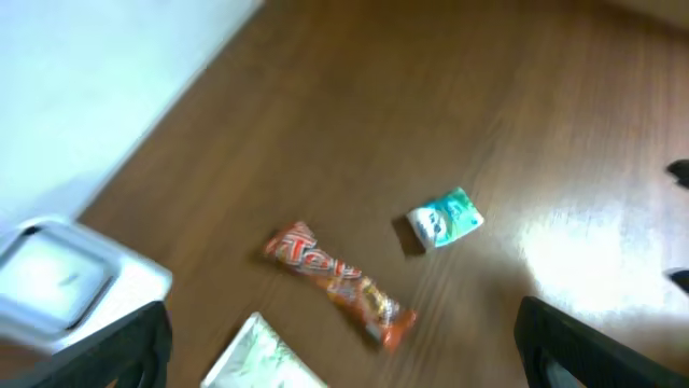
Query: How big is the teal packet located at (448, 217) along its longest side? Reply in plain English.
Result: 82 millimeters end to end.
Query: is the teal packet located at (448, 217) over 26 millimeters wide
Answer yes or no.
Result: Yes.
Query: The teal packet located at (448, 217) is how far from the camera? Reply in plain English.
Result: It's roughly 428 millimeters from the lens.
Query: How much distance lies between the teal packet located at (448, 217) and the crinkled packet located at (385, 318), point to point? Reply in plain English.
Result: Straight line: 143 millimeters.
